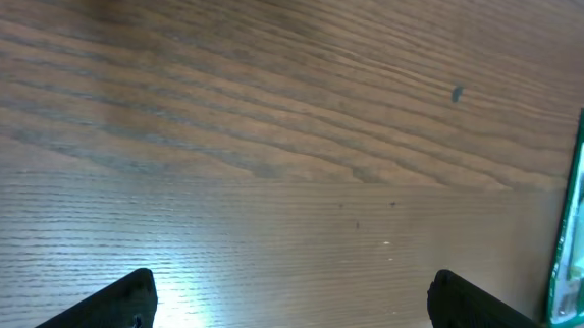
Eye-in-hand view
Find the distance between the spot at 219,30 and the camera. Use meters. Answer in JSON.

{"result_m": 0.20}

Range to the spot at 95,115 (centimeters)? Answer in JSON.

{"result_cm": 18}

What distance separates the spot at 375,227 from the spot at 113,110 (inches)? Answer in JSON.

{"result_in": 8}

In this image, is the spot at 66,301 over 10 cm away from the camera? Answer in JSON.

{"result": true}

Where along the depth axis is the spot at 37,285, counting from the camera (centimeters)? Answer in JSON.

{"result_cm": 18}

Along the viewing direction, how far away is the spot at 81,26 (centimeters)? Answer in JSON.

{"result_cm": 17}

